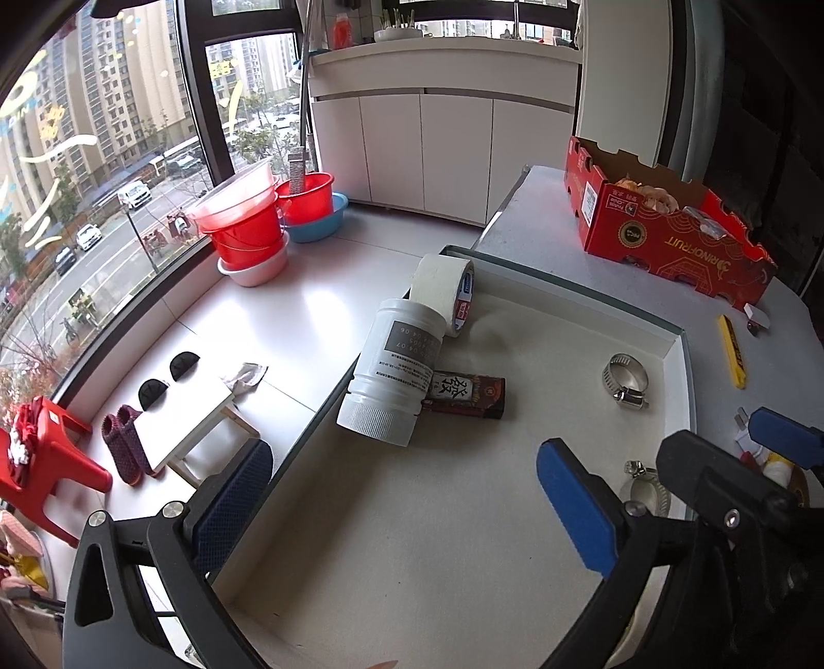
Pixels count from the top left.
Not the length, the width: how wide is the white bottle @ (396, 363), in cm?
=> I'd estimate 4 cm.
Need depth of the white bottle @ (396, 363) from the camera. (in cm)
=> Close to 15 cm.
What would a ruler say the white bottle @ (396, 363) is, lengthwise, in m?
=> Roughly 0.07 m.
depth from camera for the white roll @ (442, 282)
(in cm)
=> Roughly 18 cm.
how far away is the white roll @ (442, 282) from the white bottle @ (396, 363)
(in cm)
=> About 6 cm, straight-line.
